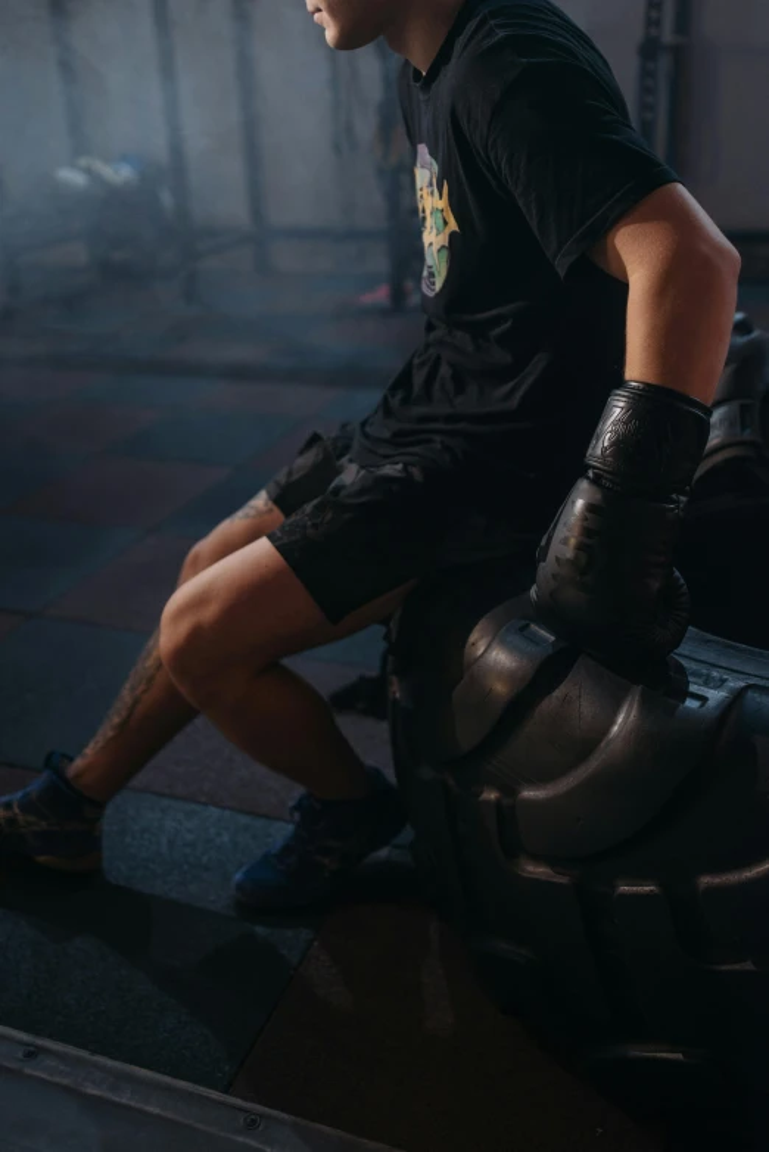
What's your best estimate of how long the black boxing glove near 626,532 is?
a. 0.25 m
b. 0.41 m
a. 0.25 m
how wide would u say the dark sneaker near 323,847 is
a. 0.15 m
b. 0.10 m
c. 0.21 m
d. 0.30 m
b. 0.10 m
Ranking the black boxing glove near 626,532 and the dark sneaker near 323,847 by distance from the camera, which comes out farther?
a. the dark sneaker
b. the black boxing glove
a. the dark sneaker
